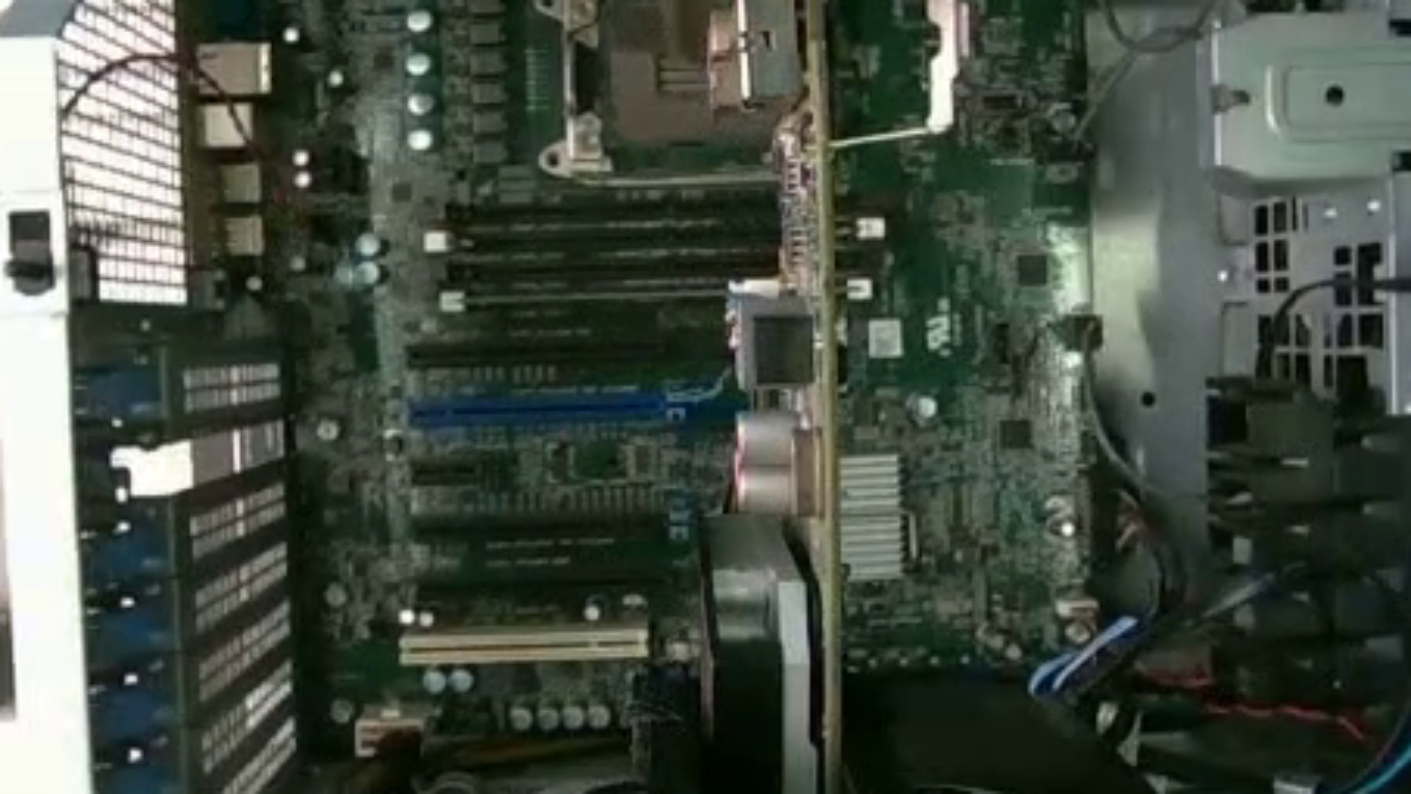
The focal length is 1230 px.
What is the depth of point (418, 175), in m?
0.432
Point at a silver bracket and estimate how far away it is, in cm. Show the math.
Location: (1325, 98)
Opposite edges: (1352, 14), (1358, 179)
Size in the image = √((1358 − 1352)² + (179 − 14)²) = 165 px
True size ≈ 4.8 cm
Distance = focal length × true size / size in the image = 1230 × 4.8 / 165 = 35.8 cm
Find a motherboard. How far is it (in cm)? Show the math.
Location: (506, 222)
Opposite edges: (251, 298), (1084, 248)
Size in the image = √((1084 − 251)² + (298 − 248)²) = 834 px
True size ≈ 29.6 cm
Distance = focal length × true size / size in the image = 1230 × 29.6 / 834 = 43.7 cm
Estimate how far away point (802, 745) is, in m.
0.130
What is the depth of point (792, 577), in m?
0.136
